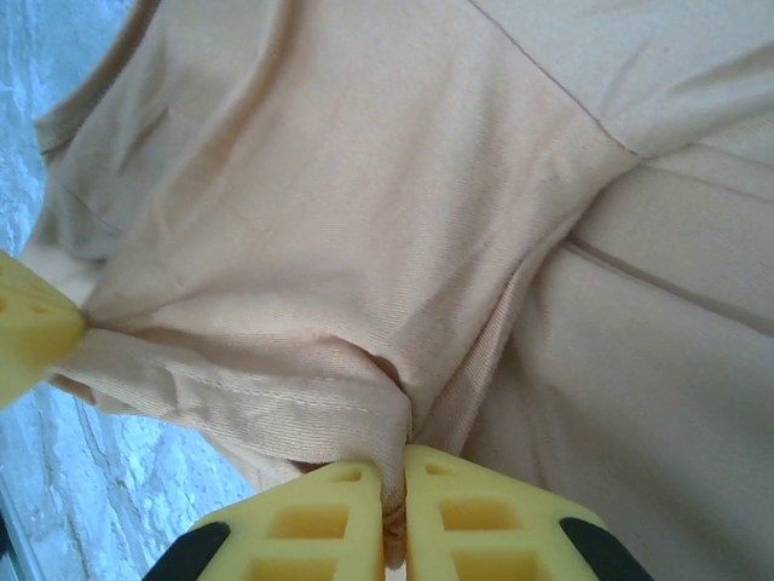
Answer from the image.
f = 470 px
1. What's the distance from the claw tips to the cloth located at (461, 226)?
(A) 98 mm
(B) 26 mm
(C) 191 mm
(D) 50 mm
(D)
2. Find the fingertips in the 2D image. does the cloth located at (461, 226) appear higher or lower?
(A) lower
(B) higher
(B)
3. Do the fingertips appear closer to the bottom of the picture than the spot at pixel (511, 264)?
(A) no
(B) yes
(B)
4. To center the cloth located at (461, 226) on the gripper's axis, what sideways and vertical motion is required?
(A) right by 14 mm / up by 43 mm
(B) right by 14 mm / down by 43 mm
(A)
